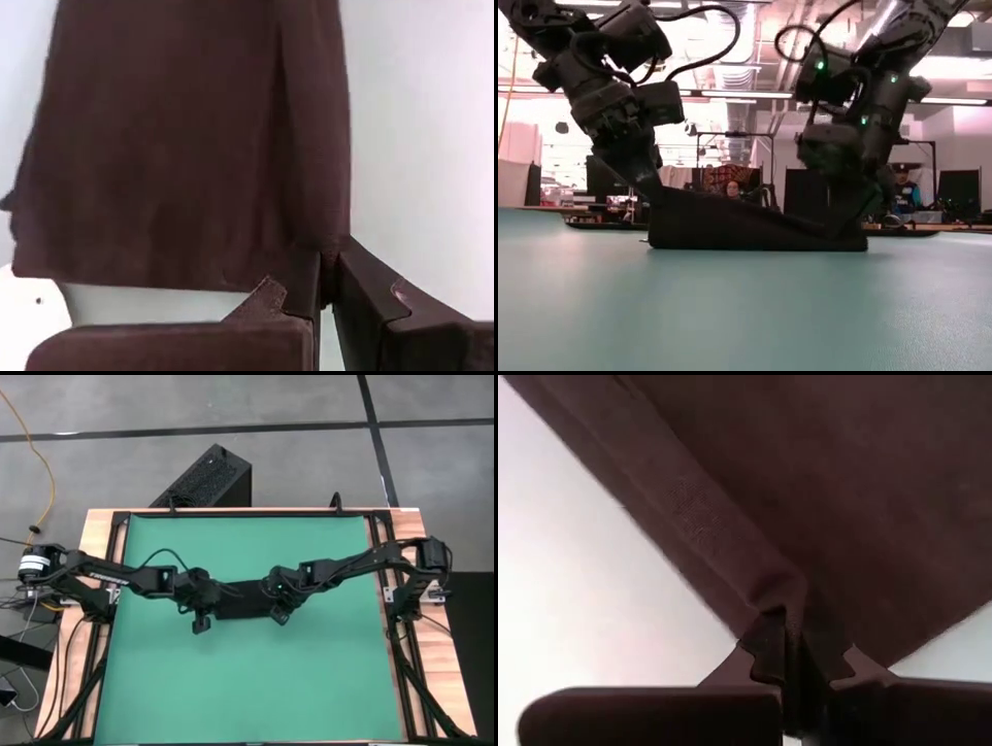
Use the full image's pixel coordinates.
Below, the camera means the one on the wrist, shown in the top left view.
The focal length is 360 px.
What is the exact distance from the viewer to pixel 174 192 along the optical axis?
0.506 ft

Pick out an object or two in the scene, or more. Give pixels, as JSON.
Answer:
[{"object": "white tag", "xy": [1, 319]}]

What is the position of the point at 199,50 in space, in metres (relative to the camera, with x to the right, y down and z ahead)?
(-0.020, -0.060, 0.162)

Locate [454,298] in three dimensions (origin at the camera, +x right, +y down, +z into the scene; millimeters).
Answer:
(101, 55, 162)

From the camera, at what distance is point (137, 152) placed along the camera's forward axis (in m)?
0.158

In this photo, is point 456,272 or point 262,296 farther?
point 456,272

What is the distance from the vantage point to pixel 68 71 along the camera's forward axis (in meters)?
0.165

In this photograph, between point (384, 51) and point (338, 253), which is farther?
point (384, 51)

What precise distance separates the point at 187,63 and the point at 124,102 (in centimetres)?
3.2

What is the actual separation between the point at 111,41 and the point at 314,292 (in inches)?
5.87

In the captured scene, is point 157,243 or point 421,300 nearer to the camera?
point 421,300

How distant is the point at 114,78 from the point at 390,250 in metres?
0.148

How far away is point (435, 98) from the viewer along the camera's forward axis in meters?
0.189

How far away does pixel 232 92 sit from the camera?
0.155 meters

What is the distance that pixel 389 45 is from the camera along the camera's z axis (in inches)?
7.66

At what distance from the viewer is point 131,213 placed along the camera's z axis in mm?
154

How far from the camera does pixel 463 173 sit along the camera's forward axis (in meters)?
0.179
